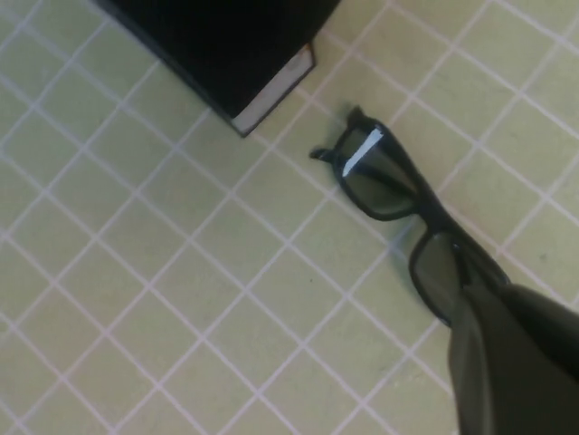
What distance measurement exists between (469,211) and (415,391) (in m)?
0.11

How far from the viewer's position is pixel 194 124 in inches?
13.99

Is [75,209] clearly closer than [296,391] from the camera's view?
No

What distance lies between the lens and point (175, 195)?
1.152ft

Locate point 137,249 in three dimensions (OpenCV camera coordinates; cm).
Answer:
(-9.6, 1.3, 35.0)

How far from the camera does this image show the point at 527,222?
322 mm

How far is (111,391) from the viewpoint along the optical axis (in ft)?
1.13

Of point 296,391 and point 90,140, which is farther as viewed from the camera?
point 90,140

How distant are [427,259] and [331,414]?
0.352 ft

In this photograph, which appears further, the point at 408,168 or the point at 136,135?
the point at 136,135

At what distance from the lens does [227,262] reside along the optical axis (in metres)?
0.34

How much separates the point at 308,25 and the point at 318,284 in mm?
152

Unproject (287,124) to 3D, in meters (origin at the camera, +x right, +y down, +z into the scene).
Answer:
(0.000, -0.066, 0.347)

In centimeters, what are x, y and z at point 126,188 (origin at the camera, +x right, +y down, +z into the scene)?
(-10.4, -2.6, 35.6)

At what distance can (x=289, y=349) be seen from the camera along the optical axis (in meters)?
0.33

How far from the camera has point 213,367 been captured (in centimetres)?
33.6

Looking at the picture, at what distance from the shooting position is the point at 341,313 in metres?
0.33

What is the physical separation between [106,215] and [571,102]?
11.53 inches

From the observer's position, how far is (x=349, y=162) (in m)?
0.34

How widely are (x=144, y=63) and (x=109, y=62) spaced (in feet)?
0.08

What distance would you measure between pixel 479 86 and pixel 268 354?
8.13 inches
